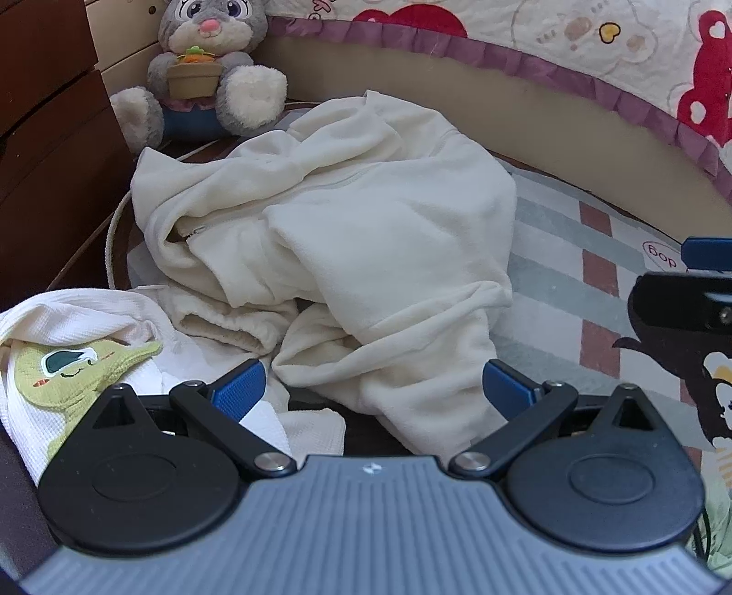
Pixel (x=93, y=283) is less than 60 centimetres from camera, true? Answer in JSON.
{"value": true}
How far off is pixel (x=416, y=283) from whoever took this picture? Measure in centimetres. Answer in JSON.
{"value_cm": 30.6}
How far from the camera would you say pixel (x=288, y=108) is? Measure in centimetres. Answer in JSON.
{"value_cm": 61.7}
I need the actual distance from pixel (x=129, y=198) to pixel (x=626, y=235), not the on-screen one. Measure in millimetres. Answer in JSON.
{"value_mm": 764}
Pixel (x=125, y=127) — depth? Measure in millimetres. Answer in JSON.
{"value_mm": 378}
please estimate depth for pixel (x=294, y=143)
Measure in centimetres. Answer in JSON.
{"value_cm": 40.8}
